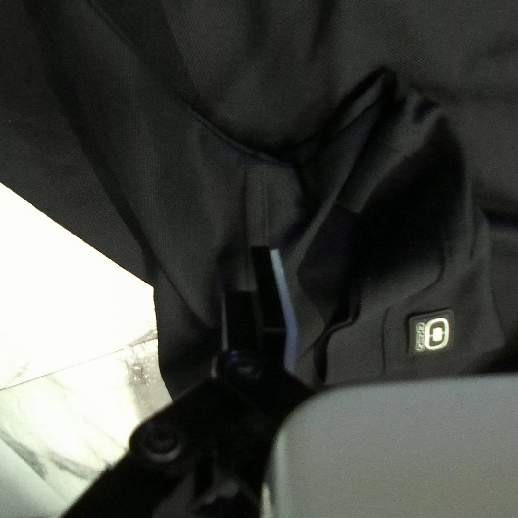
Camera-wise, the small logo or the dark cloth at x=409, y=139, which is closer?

The dark cloth

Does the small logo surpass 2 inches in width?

Nope

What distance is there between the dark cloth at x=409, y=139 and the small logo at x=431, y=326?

Approx. 3.8 inches

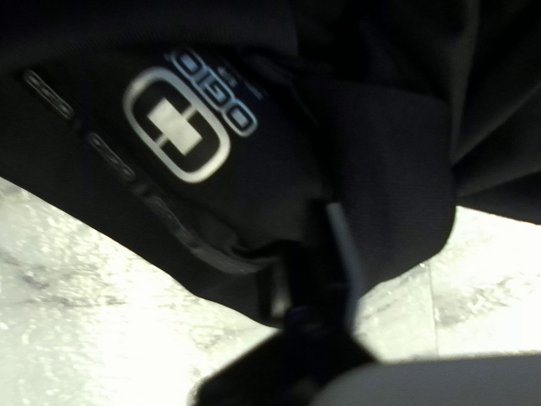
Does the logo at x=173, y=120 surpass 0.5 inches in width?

Yep

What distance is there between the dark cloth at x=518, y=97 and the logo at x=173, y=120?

Approx. 4.4 inches

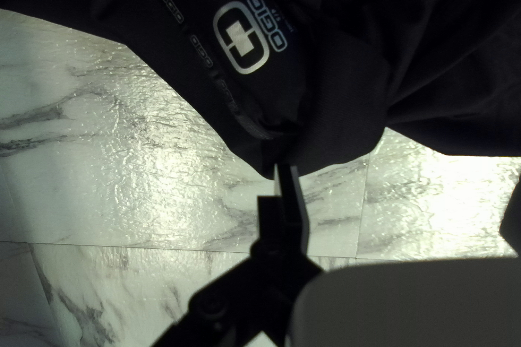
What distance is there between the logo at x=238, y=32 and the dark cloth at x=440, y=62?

Approx. 4.6 inches

